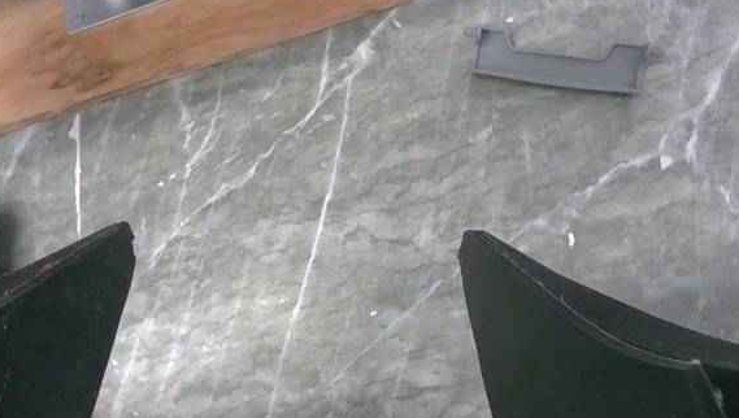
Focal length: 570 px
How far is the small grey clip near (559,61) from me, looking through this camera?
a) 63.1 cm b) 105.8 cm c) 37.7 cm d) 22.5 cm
c)
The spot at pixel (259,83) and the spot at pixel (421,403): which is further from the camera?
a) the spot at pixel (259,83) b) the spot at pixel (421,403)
a)
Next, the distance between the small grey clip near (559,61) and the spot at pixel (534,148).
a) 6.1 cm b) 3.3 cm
a)
